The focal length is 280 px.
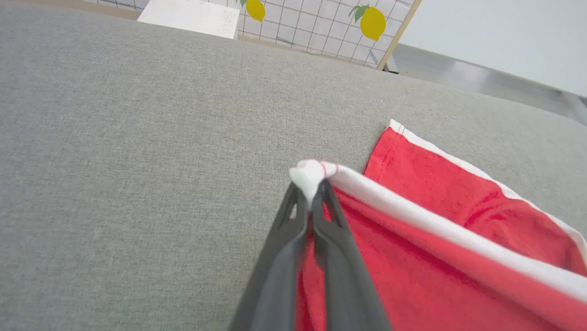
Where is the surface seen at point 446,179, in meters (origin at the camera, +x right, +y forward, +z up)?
(0.146, 0.261, -0.013)

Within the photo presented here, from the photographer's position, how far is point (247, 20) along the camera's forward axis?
73.2 centimetres

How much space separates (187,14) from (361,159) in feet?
1.990

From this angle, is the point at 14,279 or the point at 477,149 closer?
the point at 14,279

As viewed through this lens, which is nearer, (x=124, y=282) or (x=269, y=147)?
(x=124, y=282)

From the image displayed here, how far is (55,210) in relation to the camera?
175 mm

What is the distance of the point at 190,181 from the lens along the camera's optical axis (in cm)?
20.6

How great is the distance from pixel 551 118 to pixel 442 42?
2.131 feet

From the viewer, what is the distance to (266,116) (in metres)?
0.259

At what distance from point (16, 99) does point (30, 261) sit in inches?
5.26

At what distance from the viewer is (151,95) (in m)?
0.241

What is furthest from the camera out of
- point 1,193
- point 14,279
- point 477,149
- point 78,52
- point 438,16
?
point 438,16

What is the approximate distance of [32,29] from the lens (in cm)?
25.8

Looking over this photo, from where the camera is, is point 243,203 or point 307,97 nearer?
point 243,203

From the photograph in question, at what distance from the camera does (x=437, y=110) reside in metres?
0.338

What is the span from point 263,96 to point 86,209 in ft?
0.557

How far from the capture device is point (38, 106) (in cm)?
21.2

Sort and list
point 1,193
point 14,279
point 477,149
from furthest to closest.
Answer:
point 477,149, point 1,193, point 14,279

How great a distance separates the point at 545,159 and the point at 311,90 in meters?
0.319

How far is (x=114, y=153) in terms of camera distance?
204mm

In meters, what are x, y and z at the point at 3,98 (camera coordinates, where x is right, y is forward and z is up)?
(-0.224, 0.209, 0.052)

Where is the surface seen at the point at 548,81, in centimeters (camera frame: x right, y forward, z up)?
(104.4, 109.0, 34.7)

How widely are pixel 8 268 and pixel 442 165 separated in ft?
1.100
